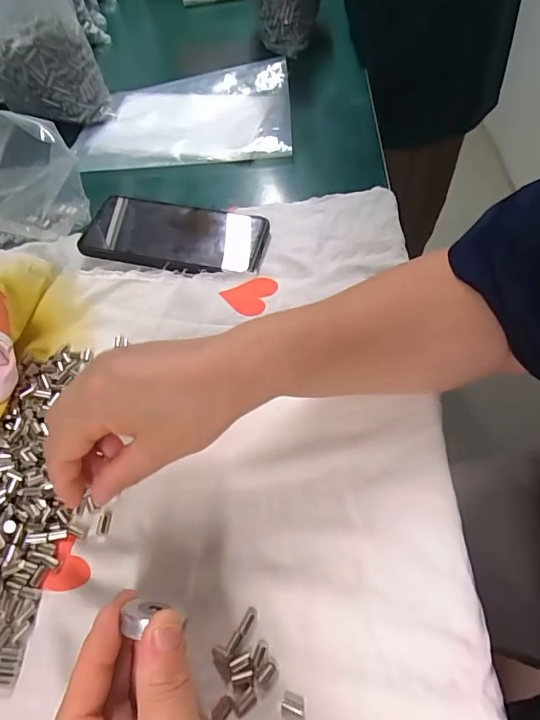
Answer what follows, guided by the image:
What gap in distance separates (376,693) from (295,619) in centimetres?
5.0

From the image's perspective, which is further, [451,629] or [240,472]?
[240,472]

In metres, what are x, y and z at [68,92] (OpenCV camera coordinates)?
(-0.240, -0.318, 0.555)

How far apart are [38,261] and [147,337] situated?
0.118 metres

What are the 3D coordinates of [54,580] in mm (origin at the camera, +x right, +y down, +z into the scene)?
(-122, 125, 264)

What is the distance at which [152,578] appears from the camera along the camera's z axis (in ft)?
0.853

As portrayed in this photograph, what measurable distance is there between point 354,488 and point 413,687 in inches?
3.98

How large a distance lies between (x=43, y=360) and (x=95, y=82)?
0.397 metres

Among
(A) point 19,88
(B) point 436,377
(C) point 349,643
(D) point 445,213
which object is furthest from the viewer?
(D) point 445,213

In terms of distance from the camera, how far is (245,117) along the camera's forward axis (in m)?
0.554

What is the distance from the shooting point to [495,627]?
417 millimetres

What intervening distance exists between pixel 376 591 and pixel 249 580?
0.069 m

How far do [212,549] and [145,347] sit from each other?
121mm

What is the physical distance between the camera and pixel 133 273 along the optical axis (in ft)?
1.308

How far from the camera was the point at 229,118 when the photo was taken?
0.561 meters

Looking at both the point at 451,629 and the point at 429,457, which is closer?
the point at 451,629

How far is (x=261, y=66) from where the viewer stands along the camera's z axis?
1.914ft

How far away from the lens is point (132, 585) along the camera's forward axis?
10.14 inches

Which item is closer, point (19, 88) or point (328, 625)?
point (328, 625)

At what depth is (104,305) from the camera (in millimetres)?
387

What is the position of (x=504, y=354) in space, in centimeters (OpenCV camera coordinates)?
(15.5, -0.4, 30.8)

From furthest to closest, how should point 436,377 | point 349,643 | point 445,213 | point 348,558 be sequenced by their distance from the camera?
point 445,213, point 436,377, point 348,558, point 349,643

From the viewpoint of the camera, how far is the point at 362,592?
253 mm
